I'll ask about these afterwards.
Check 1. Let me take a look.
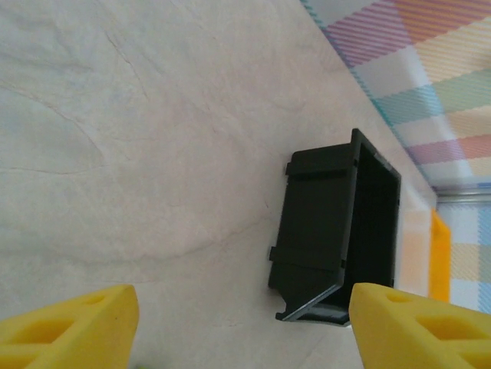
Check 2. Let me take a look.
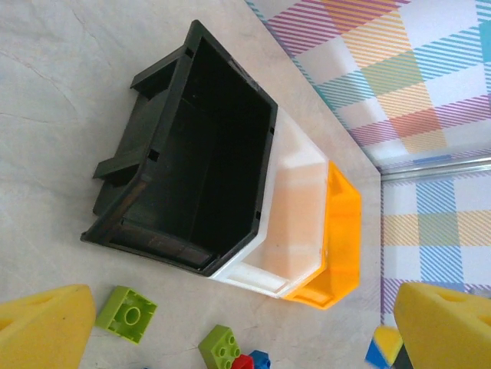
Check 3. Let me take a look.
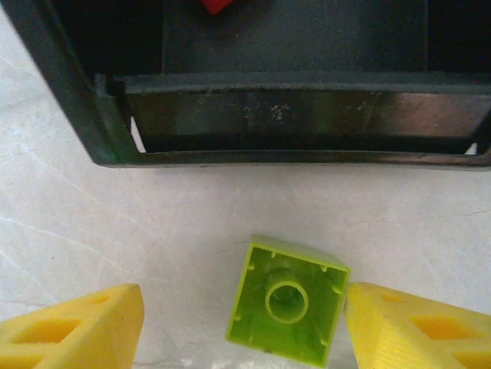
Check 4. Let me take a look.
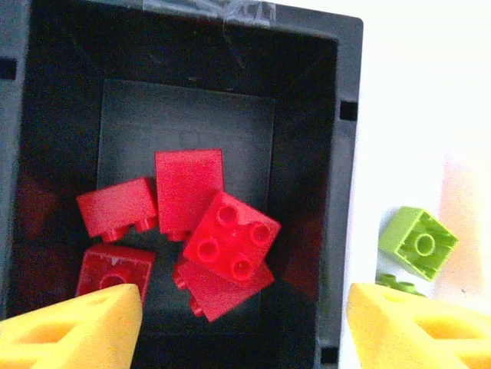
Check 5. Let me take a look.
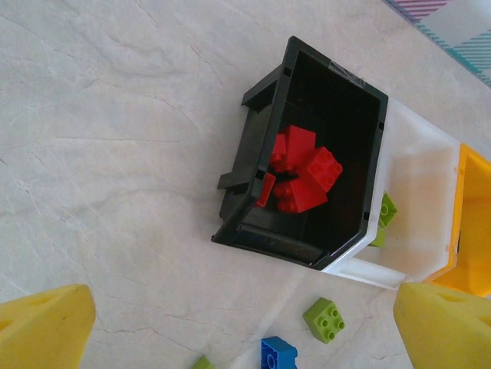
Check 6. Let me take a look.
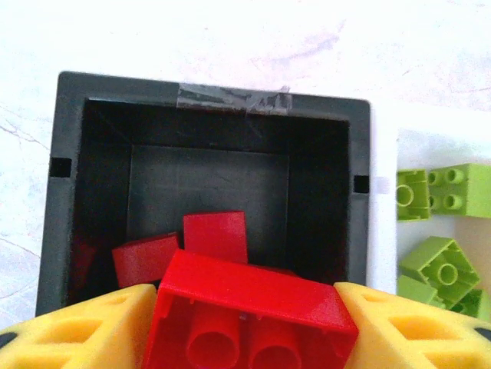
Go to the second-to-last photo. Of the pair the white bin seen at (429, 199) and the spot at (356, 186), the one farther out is the white bin seen at (429, 199).
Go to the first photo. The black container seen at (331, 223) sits 262 mm from the camera.
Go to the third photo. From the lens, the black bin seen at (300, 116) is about 74 mm away.
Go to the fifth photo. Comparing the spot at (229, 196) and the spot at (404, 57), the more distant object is the spot at (404, 57).
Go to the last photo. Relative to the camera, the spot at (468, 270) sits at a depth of 185 mm.
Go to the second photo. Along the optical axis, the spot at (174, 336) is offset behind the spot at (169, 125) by 74 mm.
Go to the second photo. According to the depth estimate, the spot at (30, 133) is 208 mm from the camera.
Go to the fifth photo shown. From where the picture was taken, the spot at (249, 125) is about 297 mm away.
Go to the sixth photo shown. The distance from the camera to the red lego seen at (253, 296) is 73 mm.
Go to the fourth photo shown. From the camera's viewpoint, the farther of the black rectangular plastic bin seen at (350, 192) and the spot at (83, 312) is the black rectangular plastic bin seen at (350, 192).
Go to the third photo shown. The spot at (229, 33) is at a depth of 114 mm.
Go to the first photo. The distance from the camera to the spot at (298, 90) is 353 mm.
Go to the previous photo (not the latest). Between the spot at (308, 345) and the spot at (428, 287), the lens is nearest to the spot at (428, 287).
